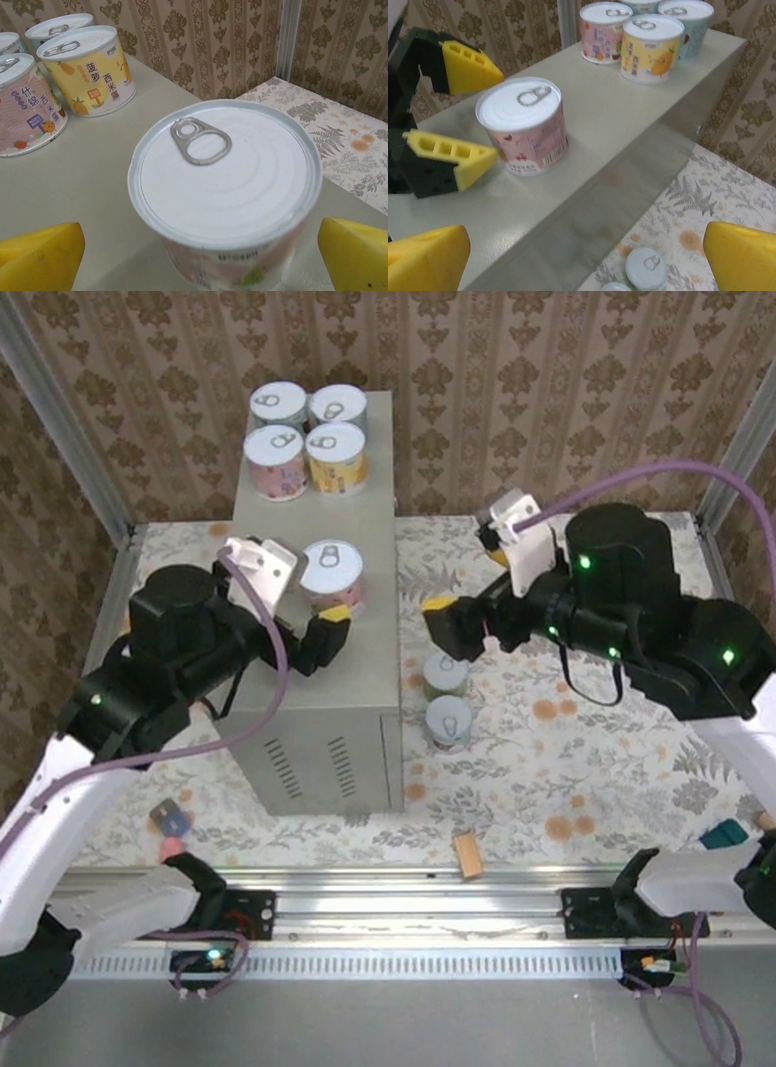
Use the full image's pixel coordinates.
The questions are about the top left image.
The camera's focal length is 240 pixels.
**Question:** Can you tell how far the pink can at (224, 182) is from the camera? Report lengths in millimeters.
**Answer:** It's roughly 85mm from the lens.

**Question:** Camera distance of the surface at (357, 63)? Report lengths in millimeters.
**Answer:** Roughly 699mm from the viewpoint.

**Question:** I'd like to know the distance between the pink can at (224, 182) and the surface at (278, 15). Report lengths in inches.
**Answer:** About 33.8in, straight-line.

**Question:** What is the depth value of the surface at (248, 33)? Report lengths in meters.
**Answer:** About 0.739m.

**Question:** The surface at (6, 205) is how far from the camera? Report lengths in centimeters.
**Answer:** 17.1cm or so.

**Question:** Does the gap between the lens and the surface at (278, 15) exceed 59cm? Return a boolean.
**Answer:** true

